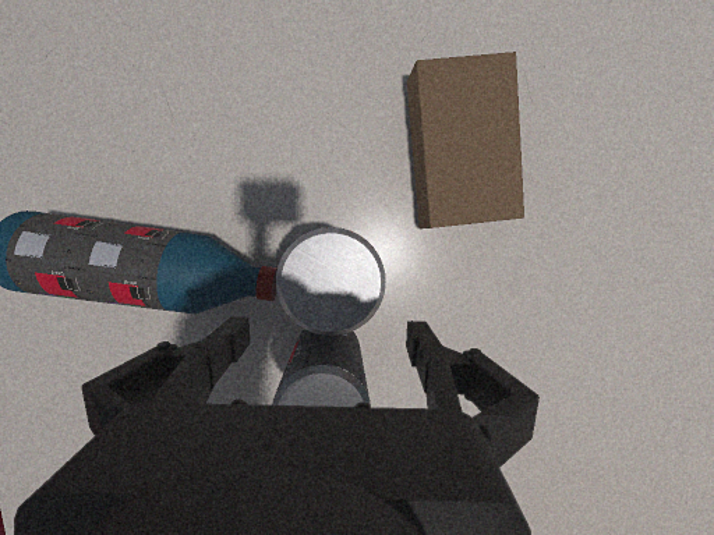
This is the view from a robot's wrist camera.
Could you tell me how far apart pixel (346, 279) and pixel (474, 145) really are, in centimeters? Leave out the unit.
16.9
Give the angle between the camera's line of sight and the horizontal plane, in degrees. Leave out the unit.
83
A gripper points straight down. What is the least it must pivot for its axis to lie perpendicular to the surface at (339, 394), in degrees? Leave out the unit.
0
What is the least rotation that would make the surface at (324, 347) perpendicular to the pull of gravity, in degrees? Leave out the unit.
90
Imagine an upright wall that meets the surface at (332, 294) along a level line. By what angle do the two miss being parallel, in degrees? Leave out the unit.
90
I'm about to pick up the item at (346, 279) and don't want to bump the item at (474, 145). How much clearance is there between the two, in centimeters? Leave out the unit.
5.6
